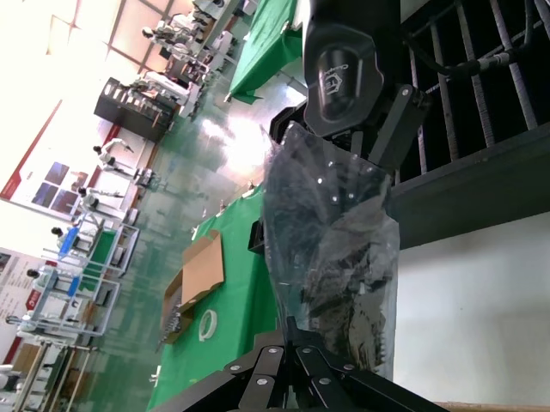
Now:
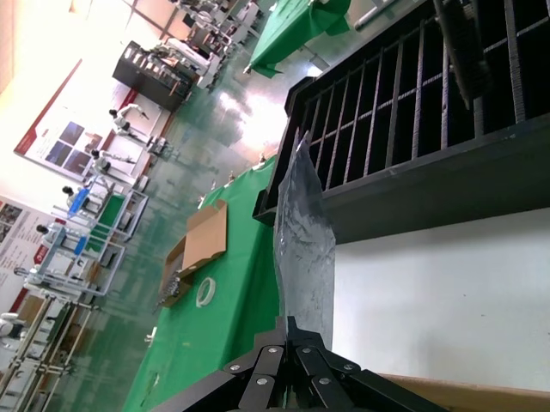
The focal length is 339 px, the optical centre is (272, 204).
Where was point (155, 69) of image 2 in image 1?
[136, 103]
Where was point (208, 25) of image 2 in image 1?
[185, 56]
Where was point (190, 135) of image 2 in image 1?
[176, 164]
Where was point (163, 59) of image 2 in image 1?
[143, 92]
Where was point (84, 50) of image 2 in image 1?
[64, 90]
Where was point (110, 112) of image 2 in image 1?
[94, 148]
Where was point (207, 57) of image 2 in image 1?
[186, 87]
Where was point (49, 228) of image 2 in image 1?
[40, 272]
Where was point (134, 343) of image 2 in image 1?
[137, 382]
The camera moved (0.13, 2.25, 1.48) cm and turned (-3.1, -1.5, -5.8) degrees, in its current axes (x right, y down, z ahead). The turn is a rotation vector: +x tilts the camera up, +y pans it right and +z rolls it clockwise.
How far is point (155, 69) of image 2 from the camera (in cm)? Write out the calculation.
Match in image 1: (136, 103)
Lens distortion: small
Corrected for the turn = (136, 103) rotated by (3.1, 1.5, 5.8) degrees = (156, 71)
Parallax in y = 71 - 69 = 2 px, too small to triangulate
Depth by eye ≈ 691.7 cm
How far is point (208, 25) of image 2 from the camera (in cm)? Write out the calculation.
Match in image 1: (185, 56)
Lens distortion: small
Corrected for the turn = (185, 56) rotated by (3.1, 1.5, 5.8) degrees = (209, 27)
Parallax in y = 27 - 25 = 2 px, too small to triangulate
Depth by eye ≈ 514.5 cm
